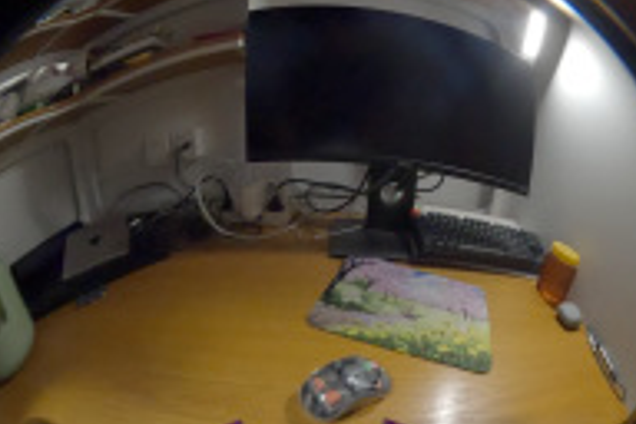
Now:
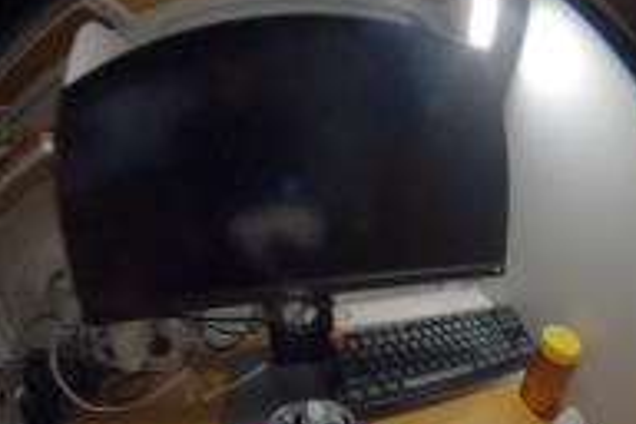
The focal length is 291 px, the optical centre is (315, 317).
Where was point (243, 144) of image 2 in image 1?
[389, 80]
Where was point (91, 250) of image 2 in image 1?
[274, 111]
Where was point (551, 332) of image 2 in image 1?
[558, 244]
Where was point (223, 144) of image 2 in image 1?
[378, 77]
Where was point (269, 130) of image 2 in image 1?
[403, 77]
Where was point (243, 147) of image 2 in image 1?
[388, 82]
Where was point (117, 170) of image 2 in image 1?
[307, 71]
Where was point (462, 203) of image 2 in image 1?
[502, 143]
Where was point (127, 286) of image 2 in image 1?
[297, 138]
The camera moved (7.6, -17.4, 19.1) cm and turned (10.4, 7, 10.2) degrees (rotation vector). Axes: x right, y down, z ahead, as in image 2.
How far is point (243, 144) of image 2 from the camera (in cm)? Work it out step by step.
Match in image 1: (389, 80)
Lens distortion: too large to triangulate
Estimated depth ≈ 22.8 cm
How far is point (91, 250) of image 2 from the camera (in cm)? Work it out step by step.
Match in image 1: (274, 111)
Lens distortion: too large to triangulate
Estimated depth ≈ 24.2 cm
